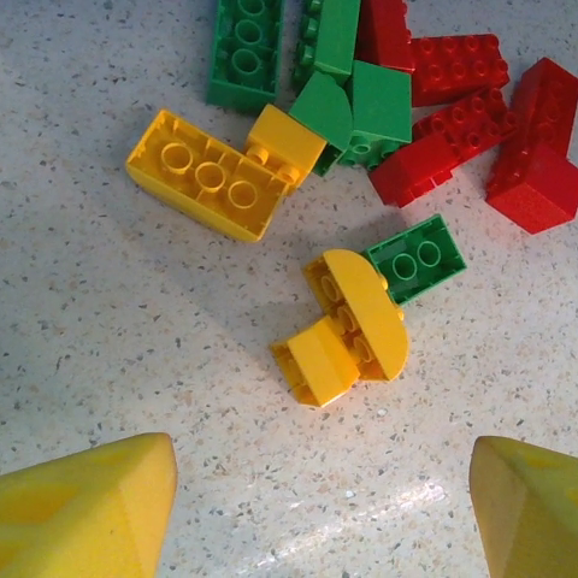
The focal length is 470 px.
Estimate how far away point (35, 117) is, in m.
0.204
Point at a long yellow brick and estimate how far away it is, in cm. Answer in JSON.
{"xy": [205, 180], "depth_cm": 20.6}
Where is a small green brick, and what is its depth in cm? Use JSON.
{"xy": [414, 255], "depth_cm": 23.1}
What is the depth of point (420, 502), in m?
0.232
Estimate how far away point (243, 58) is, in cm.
22.1
